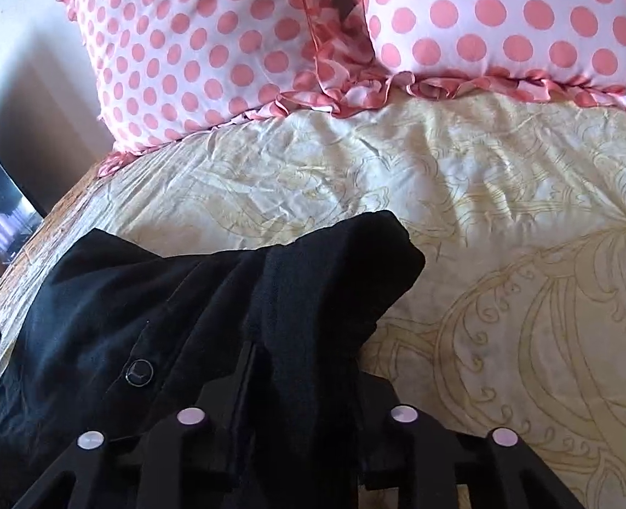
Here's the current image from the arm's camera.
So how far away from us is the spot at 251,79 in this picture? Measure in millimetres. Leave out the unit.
355

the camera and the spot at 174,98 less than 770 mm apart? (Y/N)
Y.

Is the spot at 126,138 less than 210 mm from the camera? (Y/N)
N.

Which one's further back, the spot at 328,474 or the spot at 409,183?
spot at 409,183

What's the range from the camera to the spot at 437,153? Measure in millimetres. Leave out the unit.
219

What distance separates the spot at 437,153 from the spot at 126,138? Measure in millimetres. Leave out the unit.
492

